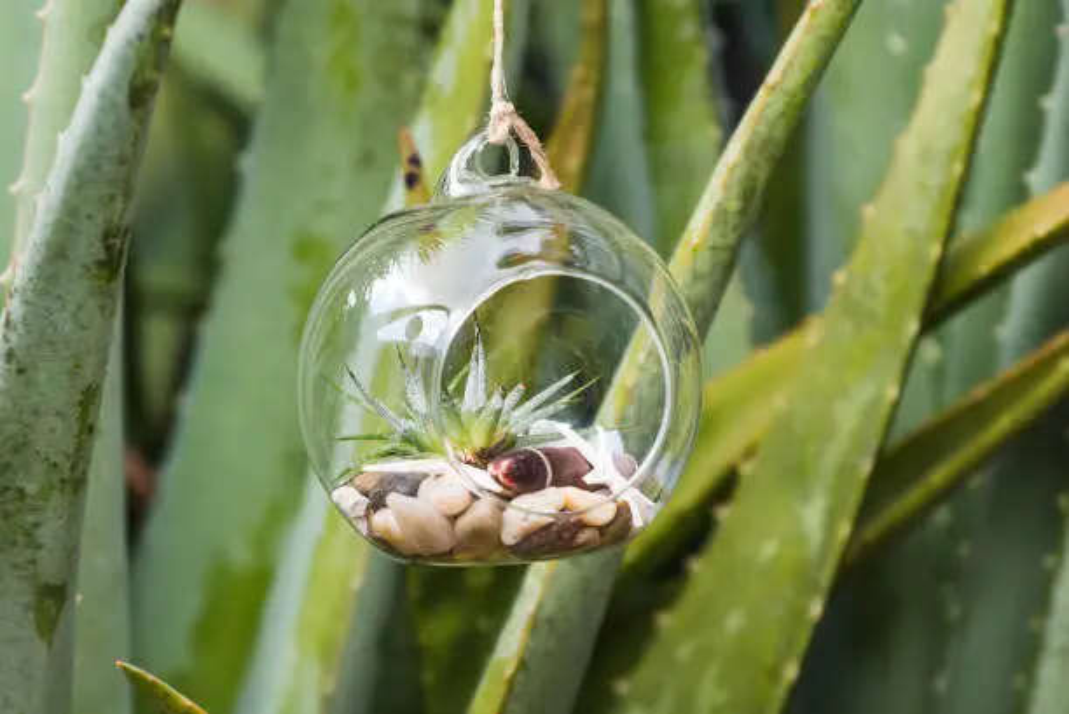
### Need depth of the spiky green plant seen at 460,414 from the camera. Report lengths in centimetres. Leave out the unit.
52.1

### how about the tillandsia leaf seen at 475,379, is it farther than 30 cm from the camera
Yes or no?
Yes.

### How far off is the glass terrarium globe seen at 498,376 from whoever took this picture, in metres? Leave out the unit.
0.526

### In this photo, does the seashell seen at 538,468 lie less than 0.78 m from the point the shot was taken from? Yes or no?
Yes.

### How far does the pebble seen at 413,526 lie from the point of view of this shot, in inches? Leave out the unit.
20.6

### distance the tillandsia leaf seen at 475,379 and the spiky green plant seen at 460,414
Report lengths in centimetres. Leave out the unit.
1.0

